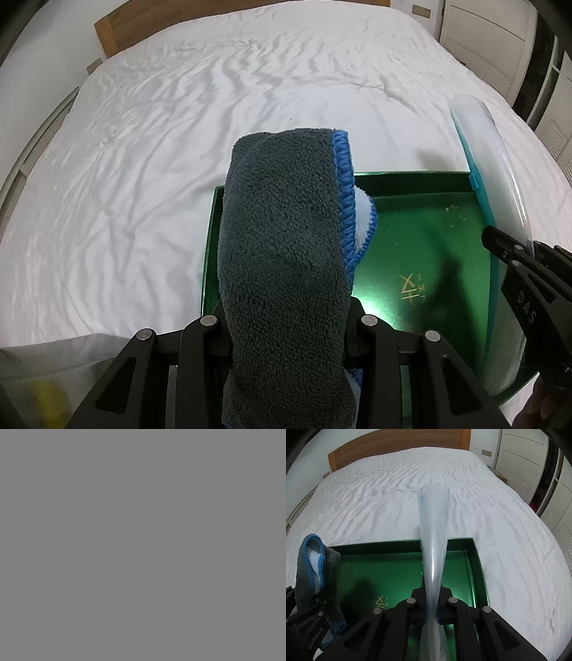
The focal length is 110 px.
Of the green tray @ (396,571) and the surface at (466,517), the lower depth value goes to the green tray @ (396,571).
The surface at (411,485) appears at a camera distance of 15 inches.
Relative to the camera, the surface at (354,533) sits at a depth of 9 inches.
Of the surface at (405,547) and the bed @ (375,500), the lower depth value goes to the surface at (405,547).
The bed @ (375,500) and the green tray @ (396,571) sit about 11 inches from each other.
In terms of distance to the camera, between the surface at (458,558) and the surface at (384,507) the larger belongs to the surface at (384,507).
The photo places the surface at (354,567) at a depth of 7 inches.
